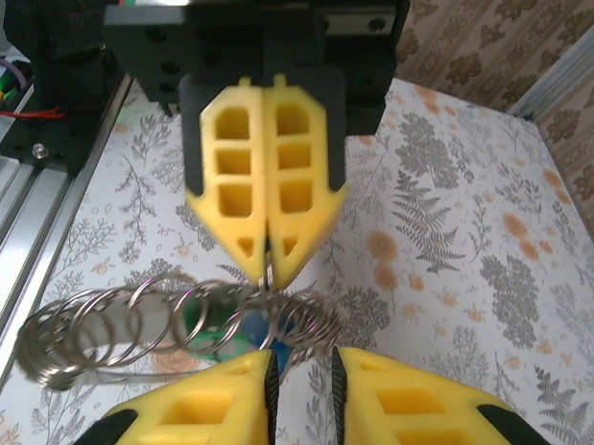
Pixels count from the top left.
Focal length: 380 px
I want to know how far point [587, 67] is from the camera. 68.4 cm
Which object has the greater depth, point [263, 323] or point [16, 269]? point [16, 269]
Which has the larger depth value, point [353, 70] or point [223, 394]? point [353, 70]
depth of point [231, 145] 11.6 cm
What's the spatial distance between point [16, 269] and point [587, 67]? 91.8 cm
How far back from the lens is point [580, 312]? 48.5 cm
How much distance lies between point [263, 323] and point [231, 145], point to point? 5.7 cm
